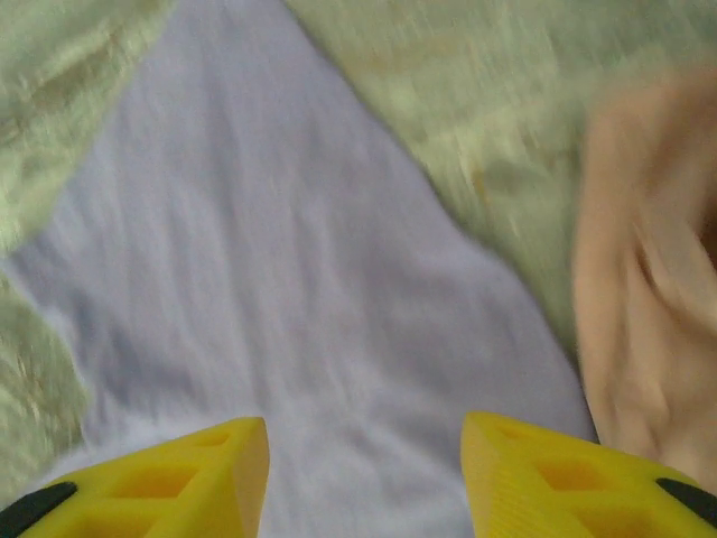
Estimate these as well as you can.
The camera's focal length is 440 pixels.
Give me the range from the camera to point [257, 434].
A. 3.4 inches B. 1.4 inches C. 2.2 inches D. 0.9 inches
A. 3.4 inches
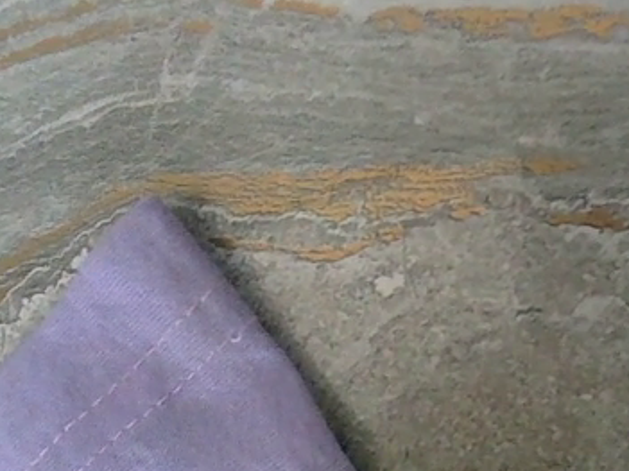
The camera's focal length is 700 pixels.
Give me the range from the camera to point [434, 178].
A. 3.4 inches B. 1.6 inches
A. 3.4 inches
